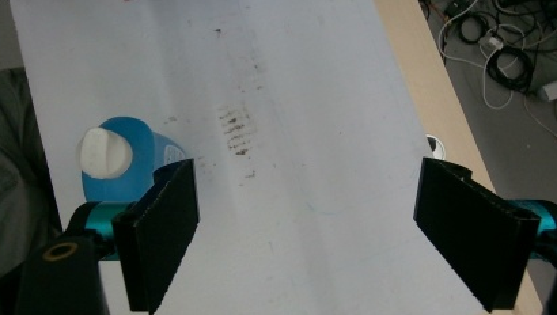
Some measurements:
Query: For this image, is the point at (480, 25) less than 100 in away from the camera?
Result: yes
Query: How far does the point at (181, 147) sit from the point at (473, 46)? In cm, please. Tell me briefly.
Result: The point at (473, 46) and the point at (181, 147) are 137.1 cm apart.
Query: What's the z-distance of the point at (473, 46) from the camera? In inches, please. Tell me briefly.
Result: Looking through the camera, the point at (473, 46) is about 49.4 in away.
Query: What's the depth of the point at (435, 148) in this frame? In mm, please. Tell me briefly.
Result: Seen from the camera, the point at (435, 148) lies at a depth of 459 mm.
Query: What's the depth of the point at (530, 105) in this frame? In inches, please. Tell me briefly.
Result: The camera is separated from the point at (530, 105) by 49.1 in.
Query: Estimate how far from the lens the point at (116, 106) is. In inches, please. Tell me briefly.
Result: The point at (116, 106) lies at roughly 15.3 in from the camera.
